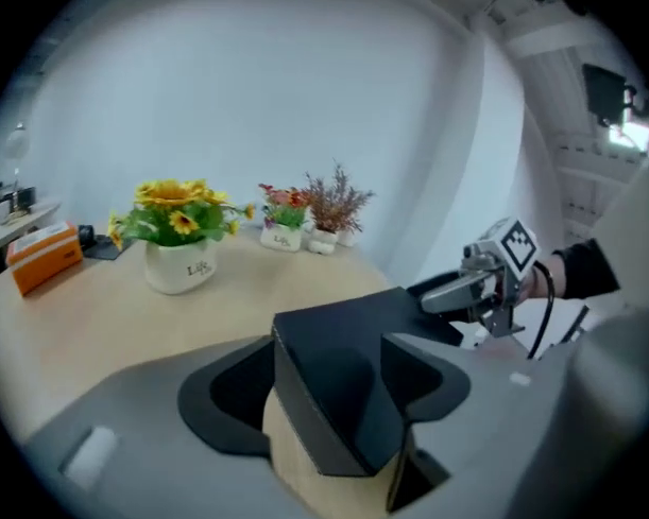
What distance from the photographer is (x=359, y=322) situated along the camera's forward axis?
14.0cm

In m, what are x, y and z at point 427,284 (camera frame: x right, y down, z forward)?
(0.168, 0.042, 0.232)

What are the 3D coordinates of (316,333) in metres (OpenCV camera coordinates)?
(-0.007, 0.058, 0.117)

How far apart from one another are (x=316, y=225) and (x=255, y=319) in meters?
0.36

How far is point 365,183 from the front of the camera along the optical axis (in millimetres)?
766

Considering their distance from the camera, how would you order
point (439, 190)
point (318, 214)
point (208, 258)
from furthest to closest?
point (439, 190) > point (318, 214) > point (208, 258)

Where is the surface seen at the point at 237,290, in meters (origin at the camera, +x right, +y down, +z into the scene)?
(-0.158, 0.056, 0.268)

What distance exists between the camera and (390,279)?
960 mm

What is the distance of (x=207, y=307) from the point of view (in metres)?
0.21

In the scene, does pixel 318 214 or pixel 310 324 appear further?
pixel 318 214

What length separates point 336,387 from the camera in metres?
0.09

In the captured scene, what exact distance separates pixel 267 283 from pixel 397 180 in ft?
2.80

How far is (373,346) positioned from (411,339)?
5.5cm

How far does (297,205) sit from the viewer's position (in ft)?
1.42

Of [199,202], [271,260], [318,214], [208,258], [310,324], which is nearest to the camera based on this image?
[310,324]

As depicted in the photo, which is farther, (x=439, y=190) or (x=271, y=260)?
(x=439, y=190)

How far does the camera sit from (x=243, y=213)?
0.977 feet

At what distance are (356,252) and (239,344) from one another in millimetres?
658

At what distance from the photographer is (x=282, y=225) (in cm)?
44.7

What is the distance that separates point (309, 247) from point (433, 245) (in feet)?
2.03

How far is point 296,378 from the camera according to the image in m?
0.09

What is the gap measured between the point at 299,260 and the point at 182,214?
12.53 inches

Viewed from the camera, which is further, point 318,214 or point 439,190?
point 439,190
